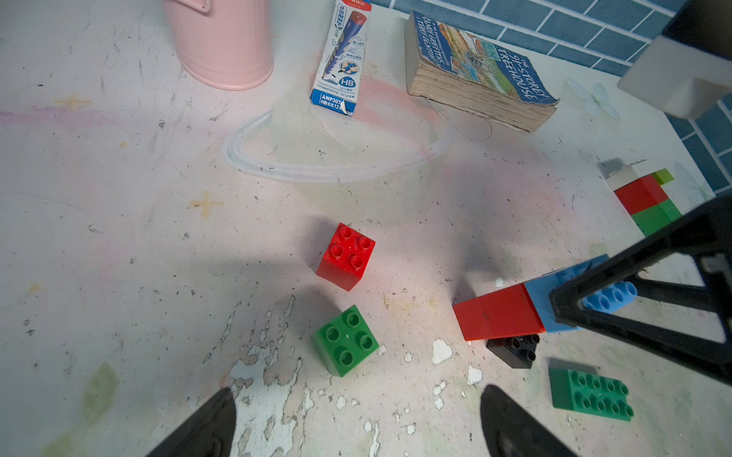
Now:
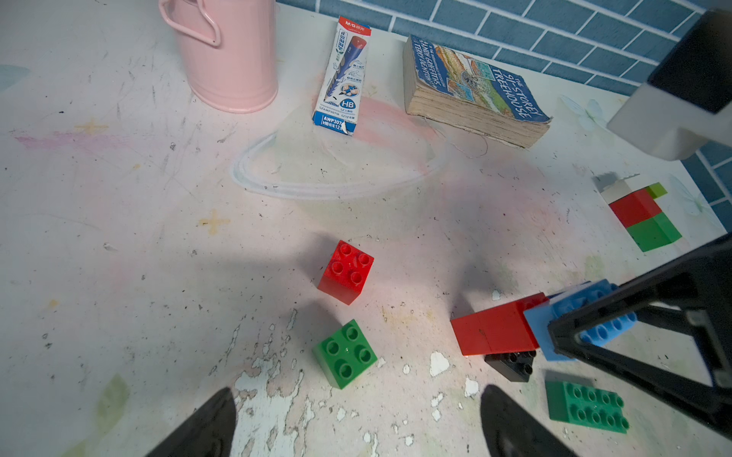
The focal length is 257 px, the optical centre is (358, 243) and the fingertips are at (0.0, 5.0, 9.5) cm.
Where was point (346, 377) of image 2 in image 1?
[346, 364]
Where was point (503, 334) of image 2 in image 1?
[507, 317]
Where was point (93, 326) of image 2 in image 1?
[78, 312]
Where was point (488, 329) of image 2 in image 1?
[492, 312]
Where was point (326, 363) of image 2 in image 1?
[325, 350]
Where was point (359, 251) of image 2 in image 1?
[360, 234]
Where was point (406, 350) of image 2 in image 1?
[408, 338]
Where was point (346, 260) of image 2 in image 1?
[346, 244]
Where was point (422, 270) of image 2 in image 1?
[424, 256]
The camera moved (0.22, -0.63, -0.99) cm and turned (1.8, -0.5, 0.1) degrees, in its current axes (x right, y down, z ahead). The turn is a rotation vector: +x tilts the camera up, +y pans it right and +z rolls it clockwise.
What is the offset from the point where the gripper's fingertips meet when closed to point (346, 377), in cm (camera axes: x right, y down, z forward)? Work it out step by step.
In image 1: (346, 364)
Lens distortion: small
Corrected for the turn = (346, 364) rotated by (-1.8, 0.5, -0.1) degrees = (348, 374)
Disparity in y = 374 - 377 = -3 px, too small to triangulate
Estimated depth: about 17.1 cm
Right of the camera: about -0.8 cm
Down from the camera: about 8.3 cm
Offset = (right, down, depth) - fingertips = (-0.8, 8.3, 17.1) - (0.0, 5.0, 9.5) = (-0.8, 3.3, 7.6) cm
Between the fingers? no
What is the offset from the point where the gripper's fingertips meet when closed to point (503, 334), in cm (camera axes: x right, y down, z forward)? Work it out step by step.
In image 1: (507, 317)
Lens distortion: small
Corrected for the turn = (507, 317) rotated by (-1.8, 0.5, -0.1) degrees = (512, 326)
Disparity in x = 512 - 503 = 9 px, too small to triangulate
Estimated depth: about 18.9 cm
Right of the camera: about 10.8 cm
Down from the camera: about 6.2 cm
Offset = (right, down, depth) - fingertips = (10.8, 6.2, 18.9) - (0.0, 5.0, 9.5) = (10.8, 1.2, 9.4) cm
Between the fingers? no
